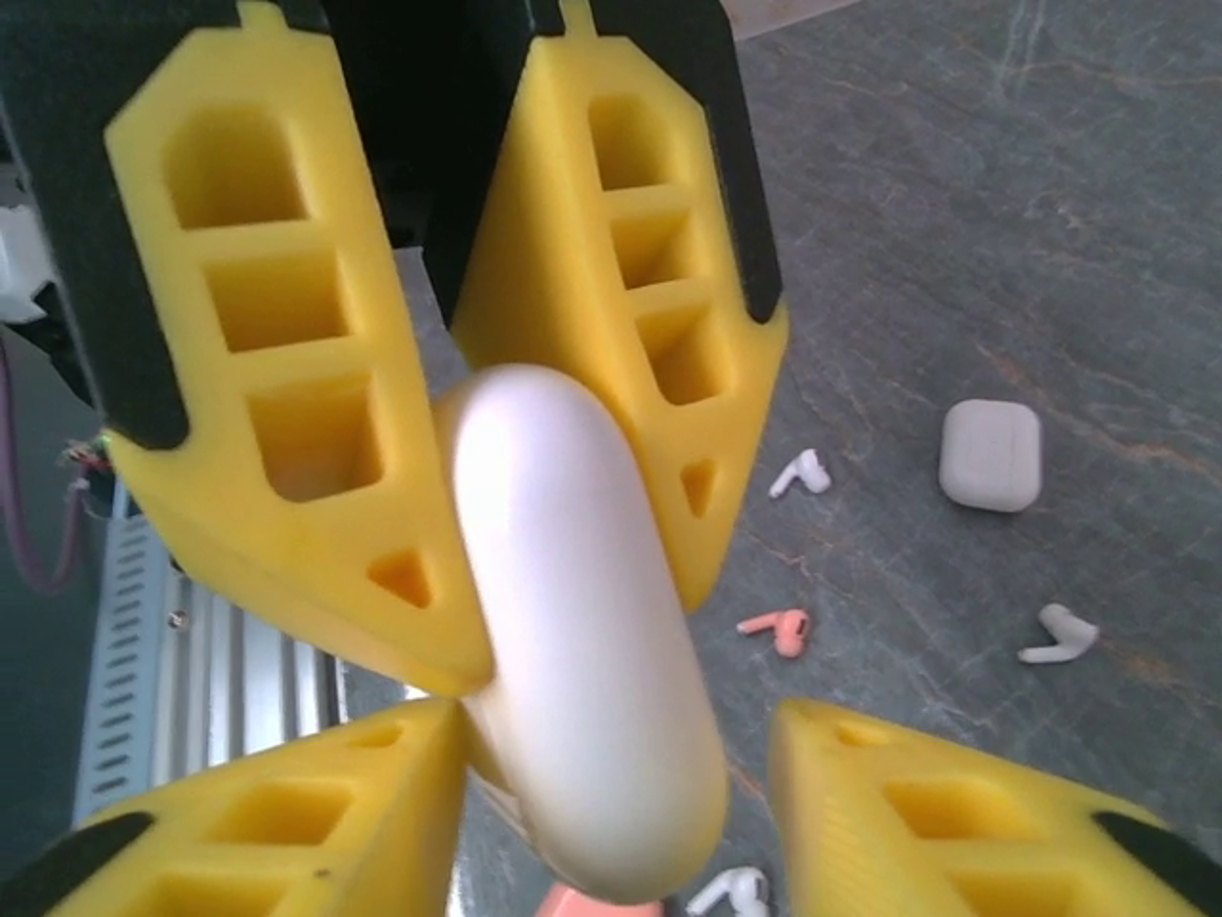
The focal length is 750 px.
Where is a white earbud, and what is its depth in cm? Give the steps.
Location: (745, 887)
Opposite edges: (701, 892), (766, 892)
Span in pixels = 766 - 701 = 65 px
Actual span ≈ 2.6 cm
Distance from the camera = focal length × actual span / span in pixels = 750 × 2.6 / 65 = 30.0 cm
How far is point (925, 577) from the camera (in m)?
0.357
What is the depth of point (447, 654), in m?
0.069
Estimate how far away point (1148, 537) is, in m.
0.348
